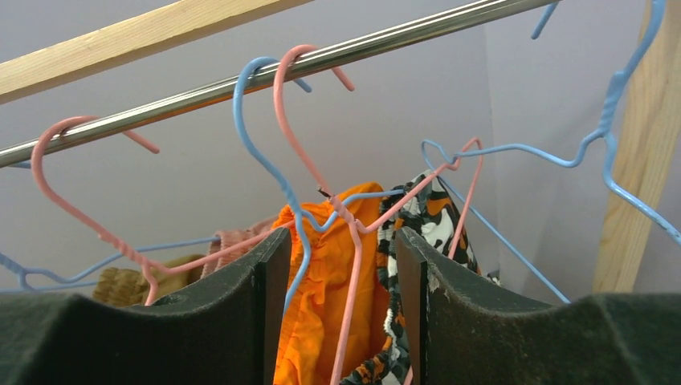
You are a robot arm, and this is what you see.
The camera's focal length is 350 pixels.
the spot at pixel 67,47 to the metal rail at 385,36 straight line - 13.6 cm
greater camera distance (the spot at pixel 79,251, the metal rail at 385,36) - the spot at pixel 79,251
depth at the spot at pixel 67,47 - 14.7 cm
farther from lens, the spot at pixel 182,128 or the spot at pixel 662,167 - the spot at pixel 182,128
the spot at pixel 324,110 depth from viewpoint - 48.7 cm
estimated depth of the spot at pixel 122,87 - 43.5 cm
distance the spot at pixel 182,128 to the spot at pixel 662,167 - 48.2 cm
